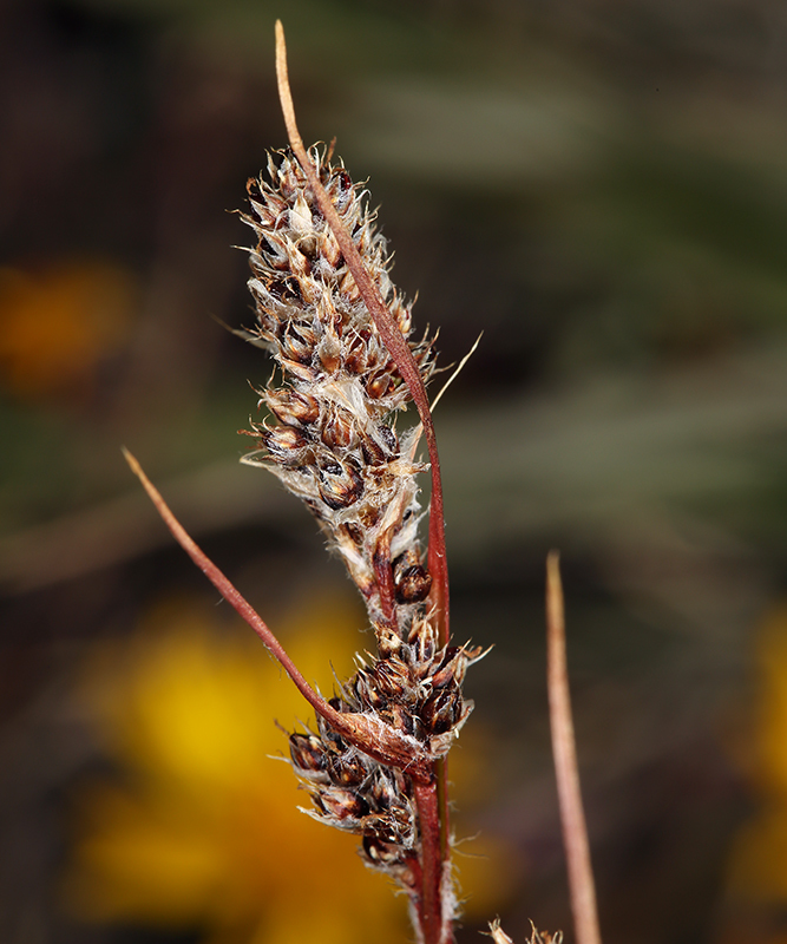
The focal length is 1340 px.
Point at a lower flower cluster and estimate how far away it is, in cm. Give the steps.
Position in the image: (407, 709)
Endpoints: (365, 858), (428, 624)
Size in the image = sqrt((428 - 365)^2 + (858 - 624)^2) = 242 px
Real size ≈ 1.1 cm
Depth = focal length * real size / size in the image = 1340 * 1.1 / 242 = 6.1 cm
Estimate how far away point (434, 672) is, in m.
0.06
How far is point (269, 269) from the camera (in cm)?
6.2
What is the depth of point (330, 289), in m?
0.06
